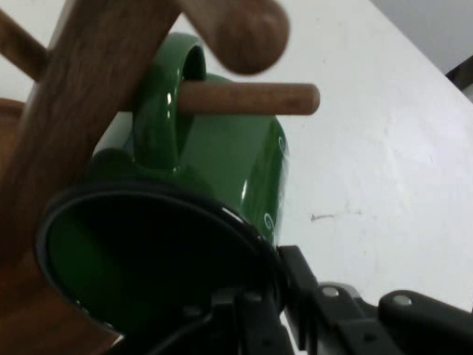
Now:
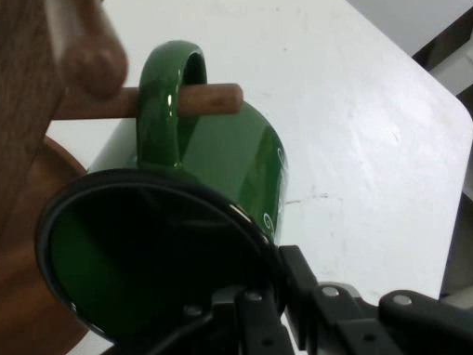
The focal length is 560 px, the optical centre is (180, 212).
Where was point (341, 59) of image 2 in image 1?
[379, 74]
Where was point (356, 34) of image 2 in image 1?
[394, 51]
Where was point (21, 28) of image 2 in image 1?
[109, 7]
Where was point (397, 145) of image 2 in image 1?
[431, 165]
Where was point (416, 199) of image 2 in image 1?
[449, 222]
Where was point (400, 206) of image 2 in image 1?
[434, 228]
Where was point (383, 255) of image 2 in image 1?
[415, 276]
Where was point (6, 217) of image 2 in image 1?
hidden
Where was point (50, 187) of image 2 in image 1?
hidden
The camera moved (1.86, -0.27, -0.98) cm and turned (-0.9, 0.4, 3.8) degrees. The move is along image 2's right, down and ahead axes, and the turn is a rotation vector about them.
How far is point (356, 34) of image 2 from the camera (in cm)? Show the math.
Same point in image 1: (394, 51)
Lens distortion: small
With the camera's turn undone = (394, 51) rotated by (0.9, -0.4, -3.8) degrees = (379, 28)
Disparity in x = 379 - 356 = 23 px
Pixels from centre = 379 - 180 = 199 px
Depth = (focal length * move right - pixels from centre * move ahead) / disparity = (560 * 1.86 - 199 * (-0.98)) / 23 = (1041.6 - (-195.02)) / 23 = 1236.62 / 23 = 53.8 cm
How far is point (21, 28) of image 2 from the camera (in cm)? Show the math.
Same point in image 1: (109, 7)
Lens distortion: small
With the camera's turn undone = (109, 7) rotated by (0.9, -0.4, -3.8) degrees = (91, 2)
Disparity in x = 91 - 21 = 70 px
Pixels from centre = 91 - 180 = -89 px
Depth = (focal length * move right - pixels from centre * move ahead) / disparity = (560 * 1.86 - (-89) * (-0.98)) / 70 = (1041.6 - 87.22) / 70 = 954.38 / 70 = 13.6 cm
